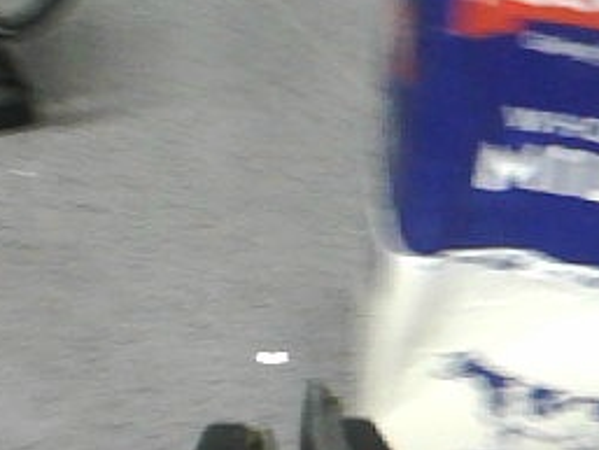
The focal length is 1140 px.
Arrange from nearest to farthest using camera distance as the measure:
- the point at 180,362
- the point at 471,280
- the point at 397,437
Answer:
the point at 471,280 < the point at 397,437 < the point at 180,362

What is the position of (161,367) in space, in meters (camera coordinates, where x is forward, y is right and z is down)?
(0.363, -0.044, 0.045)

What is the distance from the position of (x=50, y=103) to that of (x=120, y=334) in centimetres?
15.9

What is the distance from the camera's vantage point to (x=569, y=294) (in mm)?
224

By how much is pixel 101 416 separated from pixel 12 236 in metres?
0.102

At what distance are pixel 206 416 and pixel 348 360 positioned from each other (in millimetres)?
51

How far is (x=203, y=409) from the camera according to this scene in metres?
0.349

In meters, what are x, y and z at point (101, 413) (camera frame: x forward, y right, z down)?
(0.347, -0.060, 0.057)

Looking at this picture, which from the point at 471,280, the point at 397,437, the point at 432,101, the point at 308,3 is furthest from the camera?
the point at 308,3

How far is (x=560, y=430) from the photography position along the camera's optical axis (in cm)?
24.3

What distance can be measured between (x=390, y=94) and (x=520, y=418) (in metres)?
0.075

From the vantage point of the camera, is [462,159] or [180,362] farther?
[180,362]

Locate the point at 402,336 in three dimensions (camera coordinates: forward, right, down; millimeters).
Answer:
(238, 21, 23)

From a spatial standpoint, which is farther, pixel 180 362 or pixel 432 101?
pixel 180 362

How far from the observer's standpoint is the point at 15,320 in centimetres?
38.1

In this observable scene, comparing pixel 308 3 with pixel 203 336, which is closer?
pixel 203 336

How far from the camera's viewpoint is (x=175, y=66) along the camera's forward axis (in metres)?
0.528

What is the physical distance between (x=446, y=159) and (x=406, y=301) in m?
0.035

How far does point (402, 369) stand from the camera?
0.798ft

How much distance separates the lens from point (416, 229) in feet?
0.728

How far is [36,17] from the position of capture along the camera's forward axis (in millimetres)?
429

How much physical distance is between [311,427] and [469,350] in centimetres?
12.2

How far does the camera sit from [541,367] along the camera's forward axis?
0.770 ft
